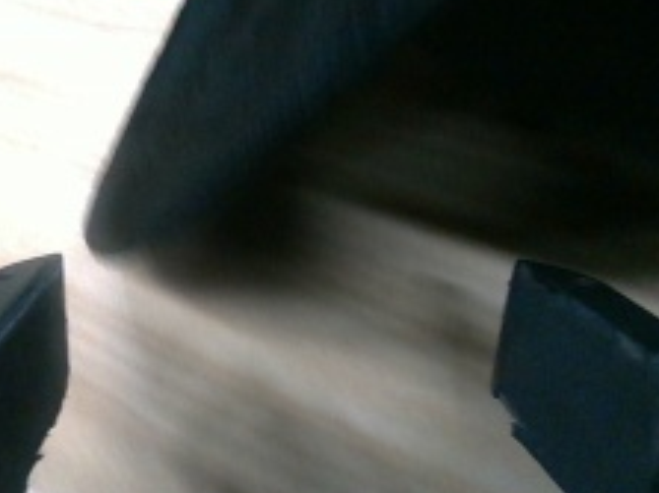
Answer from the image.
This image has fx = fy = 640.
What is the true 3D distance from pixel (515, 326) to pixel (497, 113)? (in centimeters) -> 8.6 centimeters
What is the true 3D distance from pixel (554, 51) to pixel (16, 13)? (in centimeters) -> 16.9 centimeters
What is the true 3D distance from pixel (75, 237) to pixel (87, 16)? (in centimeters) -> 9.2 centimeters
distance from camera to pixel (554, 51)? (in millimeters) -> 175 millimeters
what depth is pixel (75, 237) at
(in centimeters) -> 15.3 centimeters
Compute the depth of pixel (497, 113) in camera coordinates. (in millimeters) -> 170 millimeters
